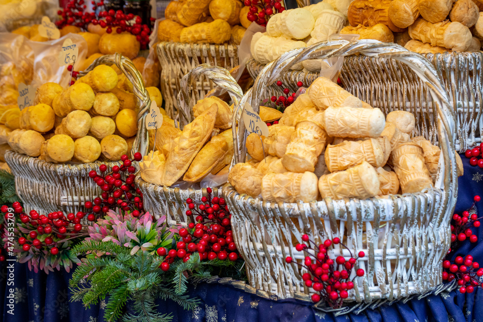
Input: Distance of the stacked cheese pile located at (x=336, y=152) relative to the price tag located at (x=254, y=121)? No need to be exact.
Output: Approximately 13 centimeters
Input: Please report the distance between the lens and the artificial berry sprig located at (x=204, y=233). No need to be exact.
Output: Approximately 91 centimeters
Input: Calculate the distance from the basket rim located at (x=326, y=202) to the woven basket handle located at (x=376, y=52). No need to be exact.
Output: Approximately 22 centimeters
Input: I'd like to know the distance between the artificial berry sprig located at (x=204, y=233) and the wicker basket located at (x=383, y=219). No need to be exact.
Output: Approximately 27 centimeters
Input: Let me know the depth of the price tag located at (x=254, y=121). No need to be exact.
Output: Approximately 86 centimeters
